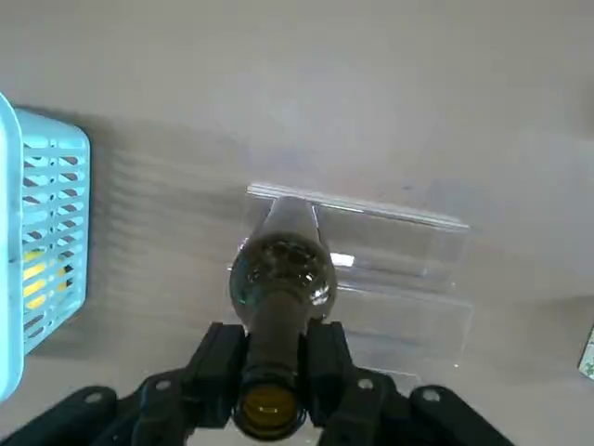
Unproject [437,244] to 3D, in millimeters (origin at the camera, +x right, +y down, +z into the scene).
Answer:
(187, 24, 486)

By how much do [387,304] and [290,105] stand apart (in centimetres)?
29.8

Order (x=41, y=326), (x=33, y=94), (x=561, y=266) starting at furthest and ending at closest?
(x=561, y=266) → (x=33, y=94) → (x=41, y=326)

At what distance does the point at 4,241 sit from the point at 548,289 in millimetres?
634

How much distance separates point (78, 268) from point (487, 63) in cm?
58.6

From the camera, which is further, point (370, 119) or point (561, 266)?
point (561, 266)

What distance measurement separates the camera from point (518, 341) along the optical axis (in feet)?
1.681

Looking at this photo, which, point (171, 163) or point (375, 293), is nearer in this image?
point (171, 163)

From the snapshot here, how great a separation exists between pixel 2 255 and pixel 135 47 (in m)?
0.287

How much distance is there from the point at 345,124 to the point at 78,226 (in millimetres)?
366

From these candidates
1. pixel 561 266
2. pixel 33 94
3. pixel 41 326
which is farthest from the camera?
pixel 561 266

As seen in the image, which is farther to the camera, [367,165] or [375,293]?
[375,293]

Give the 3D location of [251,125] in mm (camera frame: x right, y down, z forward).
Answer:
(-61, -129, 459)

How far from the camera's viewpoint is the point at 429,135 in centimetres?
45.9

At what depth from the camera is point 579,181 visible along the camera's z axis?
0.469 m

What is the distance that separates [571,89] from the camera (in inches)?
17.60

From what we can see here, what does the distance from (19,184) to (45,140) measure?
84 mm

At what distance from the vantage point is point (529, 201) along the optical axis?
474 mm

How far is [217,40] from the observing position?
43.9cm

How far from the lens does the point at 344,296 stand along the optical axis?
1.643 ft

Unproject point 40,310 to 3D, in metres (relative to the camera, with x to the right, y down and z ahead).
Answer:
(-0.291, 0.094, 0.399)

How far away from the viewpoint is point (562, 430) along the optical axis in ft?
1.769

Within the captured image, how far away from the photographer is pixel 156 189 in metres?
0.475
